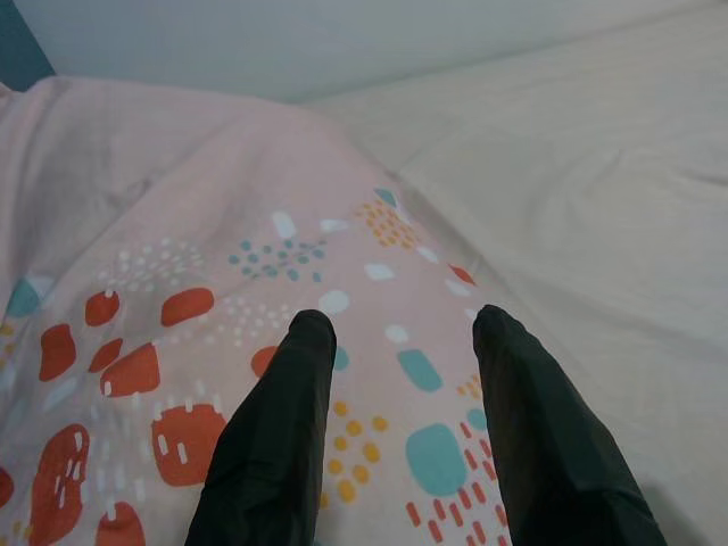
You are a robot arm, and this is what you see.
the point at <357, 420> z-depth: 0.19 m
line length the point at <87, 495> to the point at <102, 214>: 0.20 m
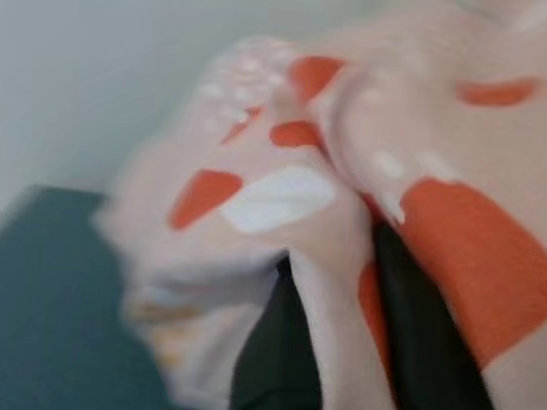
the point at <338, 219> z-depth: 0.08 m
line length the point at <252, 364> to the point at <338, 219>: 0.03 m
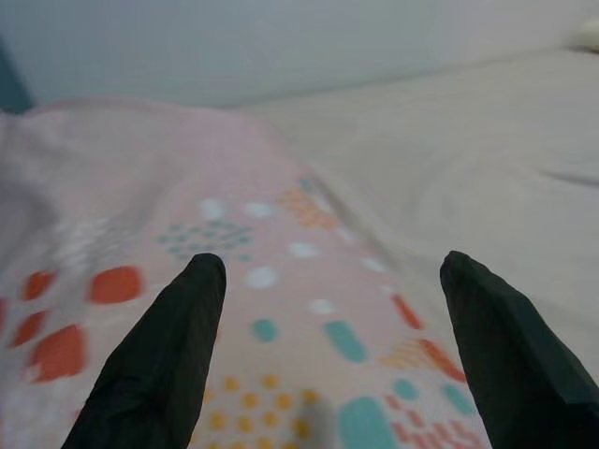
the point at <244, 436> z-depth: 0.16 m
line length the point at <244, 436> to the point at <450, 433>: 0.09 m
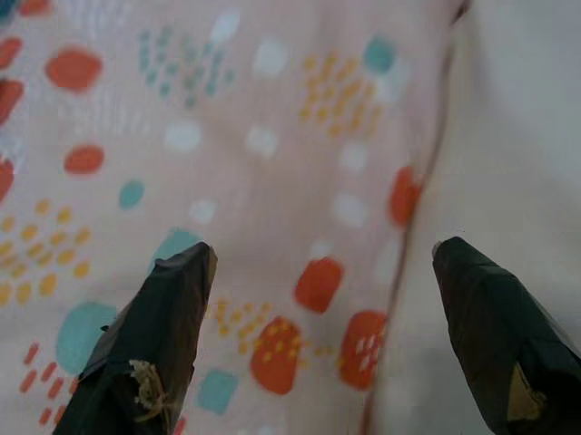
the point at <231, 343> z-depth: 0.18 m
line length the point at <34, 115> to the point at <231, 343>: 0.15 m
